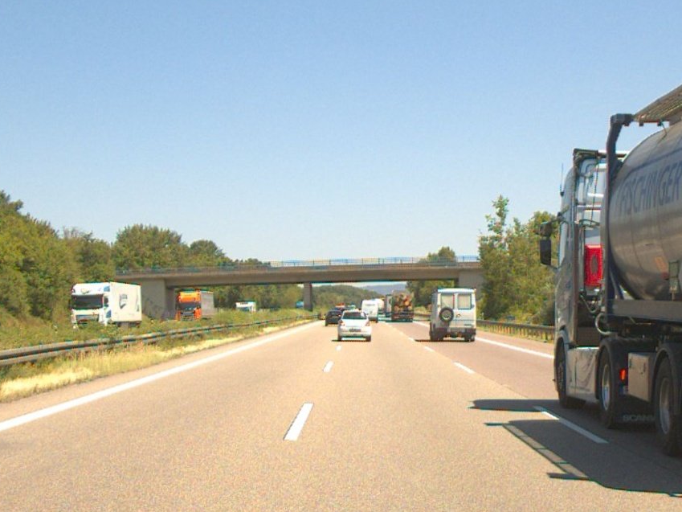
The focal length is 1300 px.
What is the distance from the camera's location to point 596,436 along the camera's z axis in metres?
16.2

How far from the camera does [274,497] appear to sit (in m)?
10.8

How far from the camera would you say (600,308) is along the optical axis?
19.2 meters

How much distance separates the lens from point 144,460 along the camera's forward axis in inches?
534

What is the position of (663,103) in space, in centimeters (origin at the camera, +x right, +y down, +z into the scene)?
(390, -176, 1559)

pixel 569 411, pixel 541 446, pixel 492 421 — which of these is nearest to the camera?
pixel 541 446

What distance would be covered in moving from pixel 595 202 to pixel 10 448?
30.7 ft

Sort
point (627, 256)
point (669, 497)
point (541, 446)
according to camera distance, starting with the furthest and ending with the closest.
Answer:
point (627, 256) > point (541, 446) > point (669, 497)

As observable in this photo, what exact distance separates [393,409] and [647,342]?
4154 millimetres

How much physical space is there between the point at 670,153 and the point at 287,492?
20.3 feet

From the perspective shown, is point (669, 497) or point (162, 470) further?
point (162, 470)

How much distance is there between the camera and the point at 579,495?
11010 mm

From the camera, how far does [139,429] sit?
17.2 metres

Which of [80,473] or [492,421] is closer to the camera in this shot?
[80,473]

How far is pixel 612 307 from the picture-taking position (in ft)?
63.3

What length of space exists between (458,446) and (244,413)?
18.0 feet

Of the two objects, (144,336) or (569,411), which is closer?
(569,411)

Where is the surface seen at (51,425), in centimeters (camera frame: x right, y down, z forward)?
(-394, 221, 1780)

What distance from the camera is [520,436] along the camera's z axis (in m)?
16.4

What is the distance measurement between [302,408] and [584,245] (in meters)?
5.11

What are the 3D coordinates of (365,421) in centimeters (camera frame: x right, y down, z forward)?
(34, 224, 1839)

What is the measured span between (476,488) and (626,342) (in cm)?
870

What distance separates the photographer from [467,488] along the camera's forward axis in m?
11.4
